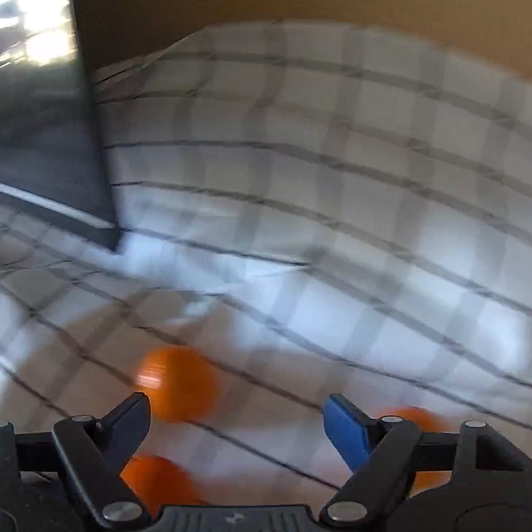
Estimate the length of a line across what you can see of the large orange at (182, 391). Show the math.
True size ≈ 4.2 cm
Edge pixels: (155, 349), (199, 417)
Size in the image = sqrt((199 - 155)^2 + (417 - 349)^2) = 81 px
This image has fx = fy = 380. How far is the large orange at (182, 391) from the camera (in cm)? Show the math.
Distance from the camera = focal length * true size / size in the image = 380 * 4.2 / 81 = 19.7 cm
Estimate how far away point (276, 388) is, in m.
0.217
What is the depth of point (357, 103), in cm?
19.6
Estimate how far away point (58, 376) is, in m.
0.197
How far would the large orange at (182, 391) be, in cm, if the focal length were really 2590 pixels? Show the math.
Distance from the camera = focal length * true size / size in the image = 2590 * 4.2 / 81 = 134.3 cm
